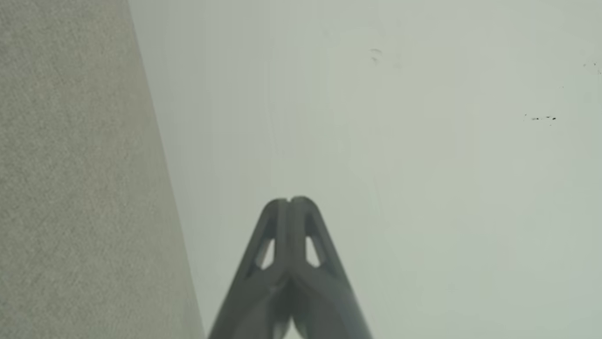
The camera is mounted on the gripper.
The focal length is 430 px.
How far does the camera sit from pixel (257, 171) (centimeters)?
=> The camera is 67.3 cm from pixel (257, 171).
At what distance from the camera does pixel (473, 229) appear (centimeters)?
=> About 68.5 cm.
What distance separates pixel (552, 0) from the camera (centimeters)?
=> The camera is 53.1 cm from pixel (552, 0).
If you measured straight from pixel (552, 0) to pixel (257, 171) with a ruler, what would you get (centimeters)?
=> It's about 46.5 cm.
Checking: how far is pixel (473, 229) from pixel (17, 93) (centimeters)?
=> It comes to 65.2 cm.
Okay, pixel (429, 201) versus pixel (17, 93): which one's closer to the camera?
=> Going with pixel (17, 93).
Work out how far pixel (10, 151) is from the camera's viewpoint. (in centimeters)
=> Around 18.7 cm.
